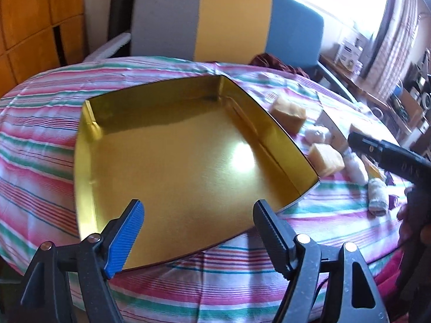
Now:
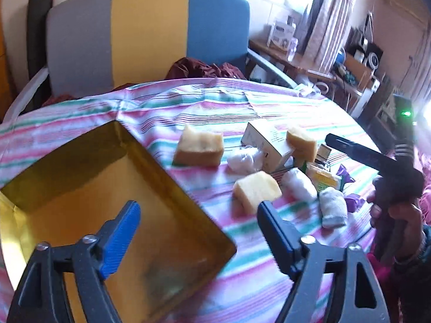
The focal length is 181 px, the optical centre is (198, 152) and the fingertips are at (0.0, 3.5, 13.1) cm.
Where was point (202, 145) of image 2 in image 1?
[291, 111]
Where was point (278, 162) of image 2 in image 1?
[342, 146]
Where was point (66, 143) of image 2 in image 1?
[169, 80]
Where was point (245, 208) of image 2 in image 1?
[316, 168]
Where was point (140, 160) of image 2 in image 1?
[238, 111]
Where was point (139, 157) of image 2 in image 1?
[237, 109]
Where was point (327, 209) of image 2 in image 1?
[374, 194]
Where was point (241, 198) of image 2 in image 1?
[316, 158]
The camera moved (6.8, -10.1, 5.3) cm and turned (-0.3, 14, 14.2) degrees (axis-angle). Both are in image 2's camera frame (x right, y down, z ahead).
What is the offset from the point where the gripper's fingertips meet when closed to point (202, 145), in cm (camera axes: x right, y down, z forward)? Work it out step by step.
Same point in image 1: (291, 111)
Lens distortion: too large to triangulate
Estimated depth ≈ 28.5 cm
Right of the camera ≈ 0.8 cm
Down from the camera ≈ -1.2 cm
Offset = (right, down, depth) - fingertips = (0.8, -1.2, 28.5) - (0.0, 3.5, 13.1) = (0.8, -4.7, 15.4) cm
Would closing now pinch that exact spot? no
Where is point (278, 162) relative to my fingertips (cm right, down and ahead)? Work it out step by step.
Same point in image 1: (342, 146)
Lens distortion: too large to triangulate
Estimated depth ≈ 30.6 cm
Right of the camera ≈ 14.6 cm
Down from the camera ≈ 1.9 cm
Offset = (right, down, depth) - fingertips = (14.6, 1.9, 30.6) - (0.0, 3.5, 13.1) = (14.6, -1.6, 17.5) cm
Would closing now pinch that exact spot? no
